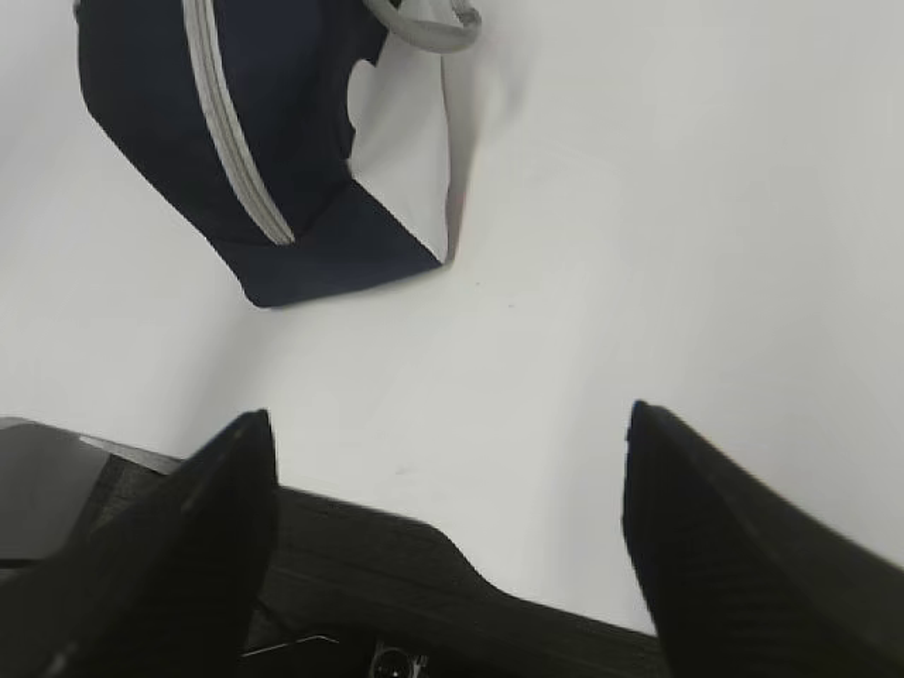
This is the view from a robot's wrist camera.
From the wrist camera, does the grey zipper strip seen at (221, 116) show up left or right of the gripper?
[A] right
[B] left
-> B
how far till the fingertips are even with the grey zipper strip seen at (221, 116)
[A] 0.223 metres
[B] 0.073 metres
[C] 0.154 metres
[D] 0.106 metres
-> A
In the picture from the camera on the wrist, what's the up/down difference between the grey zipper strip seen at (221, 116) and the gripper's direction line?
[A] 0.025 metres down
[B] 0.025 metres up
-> B
